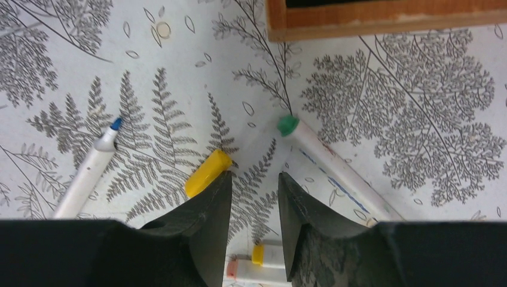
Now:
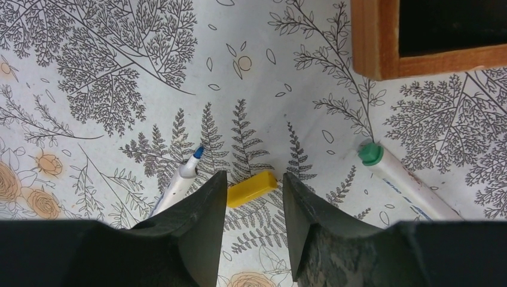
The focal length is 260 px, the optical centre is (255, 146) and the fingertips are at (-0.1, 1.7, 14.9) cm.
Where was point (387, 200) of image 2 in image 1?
[306, 173]
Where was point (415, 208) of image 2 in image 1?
[332, 181]
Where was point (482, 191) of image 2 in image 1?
[388, 162]
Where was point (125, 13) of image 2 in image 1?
out of view
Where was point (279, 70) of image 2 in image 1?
[198, 39]
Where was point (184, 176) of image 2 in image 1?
[99, 149]
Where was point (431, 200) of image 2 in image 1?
[346, 172]
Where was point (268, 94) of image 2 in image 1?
[188, 63]
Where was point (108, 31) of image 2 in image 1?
out of view
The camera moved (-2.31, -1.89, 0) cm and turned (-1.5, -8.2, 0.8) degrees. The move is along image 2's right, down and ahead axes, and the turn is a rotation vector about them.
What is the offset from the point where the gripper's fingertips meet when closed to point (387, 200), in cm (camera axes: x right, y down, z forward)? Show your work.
In image 1: (306, 173)
Lens distortion: small
With the camera's turn undone = (306, 173) rotated by (1.5, 8.2, -0.8) degrees = (346, 166)
Parallax in x = 346 - 387 = -41 px
Pixels from centre = 346 - 255 = 91 px
Depth = (focal length · move right - pixels from centre · move ahead) / parallax = (260 · (-2.31) - 91 · 0) / (-41) = (-600.6 - 0) / (-41) = -600.6 / (-41) = 14.6 cm
Right of the camera = (x - centre x) · depth / focal length = (387 - 255) · 14.6 / 260 = 7.4 cm
Down from the camera = (y - centre y) · depth / focal length = (200 - 146) · 14.6 / 260 = 3.0 cm
From the fingertips = (right, down, depth) - fingertips = (7.4, 3.0, 14.6) - (-0.1, 1.7, 14.9) = (7.5, 1.3, -0.3) cm
Would the fingertips close on that exact spot? no
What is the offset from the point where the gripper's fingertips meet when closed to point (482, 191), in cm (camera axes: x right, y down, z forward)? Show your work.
In image 1: (388, 162)
Lens distortion: small
With the camera's turn undone = (388, 162) rotated by (1.5, 8.2, -0.8) degrees = (439, 154)
Parallax in x = 439 - 482 = -43 px
Pixels from centre = 439 - 255 = 184 px
Depth = (focal length · move right - pixels from centre · move ahead) / parallax = (260 · (-2.31) - 184 · 0) / (-43) = (-600.6 - 0) / (-43) = -600.6 / (-43) = 14.0 cm
Right of the camera ≈ 12.4 cm
Down from the camera ≈ 2.4 cm
From the fingertips = (right, down, depth) - fingertips = (12.4, 2.4, 14.0) - (-0.1, 1.7, 14.9) = (12.5, 0.7, -0.9) cm
Would the fingertips close on that exact spot? no
